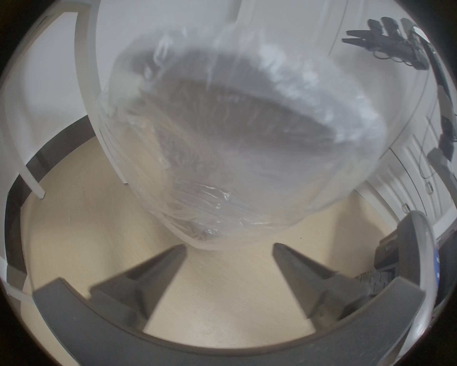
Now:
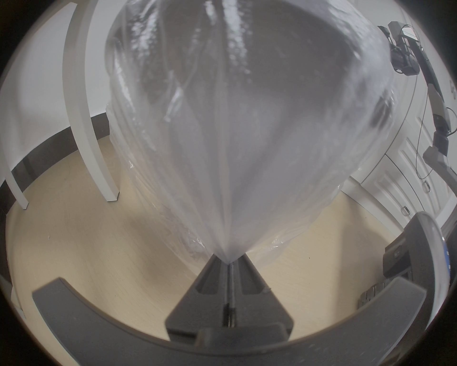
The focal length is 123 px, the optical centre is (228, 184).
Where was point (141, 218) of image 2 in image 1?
[155, 197]
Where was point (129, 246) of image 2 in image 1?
[145, 220]
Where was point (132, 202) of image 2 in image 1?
[147, 183]
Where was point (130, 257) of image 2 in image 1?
[146, 228]
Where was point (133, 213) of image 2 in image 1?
[148, 193]
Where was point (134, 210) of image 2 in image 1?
[149, 190]
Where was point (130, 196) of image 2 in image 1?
[145, 178]
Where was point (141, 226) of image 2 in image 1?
[155, 203]
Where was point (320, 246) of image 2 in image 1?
[313, 229]
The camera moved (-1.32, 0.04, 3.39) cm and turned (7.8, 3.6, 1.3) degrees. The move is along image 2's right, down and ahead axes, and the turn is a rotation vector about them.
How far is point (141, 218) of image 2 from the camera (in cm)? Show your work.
Same point in image 1: (155, 197)
Lens distortion: too large to triangulate
Depth by eye ≈ 18.9 cm
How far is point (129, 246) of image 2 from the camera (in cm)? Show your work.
Same point in image 1: (145, 220)
Lens distortion: too large to triangulate
Depth by eye ≈ 15.0 cm
